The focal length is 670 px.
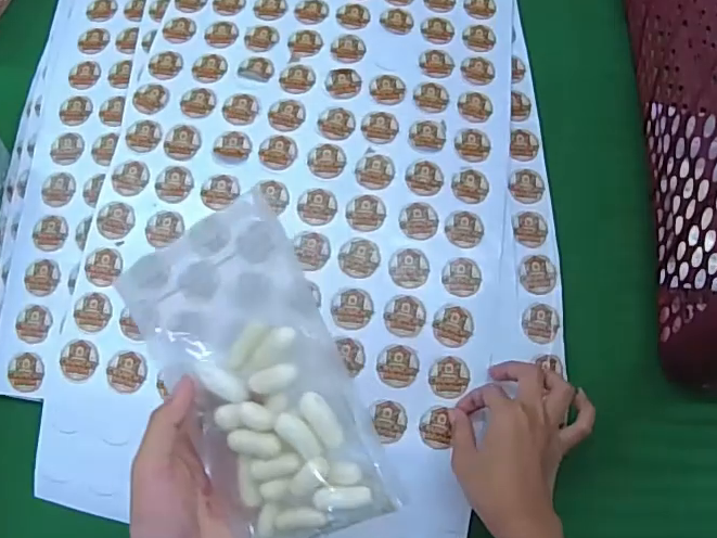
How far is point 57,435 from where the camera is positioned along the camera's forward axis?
1.478ft

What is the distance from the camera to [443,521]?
1.455ft

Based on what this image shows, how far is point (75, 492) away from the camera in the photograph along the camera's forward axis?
0.44 metres

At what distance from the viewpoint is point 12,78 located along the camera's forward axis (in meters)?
0.54

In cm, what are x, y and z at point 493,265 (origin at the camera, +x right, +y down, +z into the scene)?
(10.4, -0.2, 50.9)

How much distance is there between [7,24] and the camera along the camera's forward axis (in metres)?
0.57

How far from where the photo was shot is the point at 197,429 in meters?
0.33

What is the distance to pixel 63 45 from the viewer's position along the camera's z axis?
0.56 m

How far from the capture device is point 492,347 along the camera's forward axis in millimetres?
489

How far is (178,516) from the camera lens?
290 millimetres
